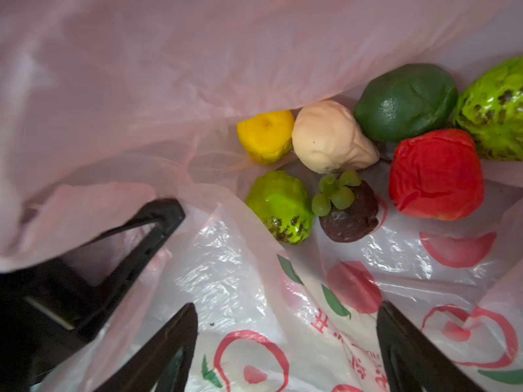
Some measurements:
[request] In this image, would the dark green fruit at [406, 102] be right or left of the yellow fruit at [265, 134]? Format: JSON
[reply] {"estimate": "right"}
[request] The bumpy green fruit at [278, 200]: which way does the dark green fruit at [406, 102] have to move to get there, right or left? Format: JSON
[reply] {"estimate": "left"}
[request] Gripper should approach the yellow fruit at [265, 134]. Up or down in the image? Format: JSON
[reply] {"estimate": "up"}
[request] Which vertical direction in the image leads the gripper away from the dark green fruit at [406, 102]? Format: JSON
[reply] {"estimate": "down"}
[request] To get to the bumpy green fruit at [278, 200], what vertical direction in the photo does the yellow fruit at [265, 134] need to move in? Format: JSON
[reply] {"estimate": "down"}
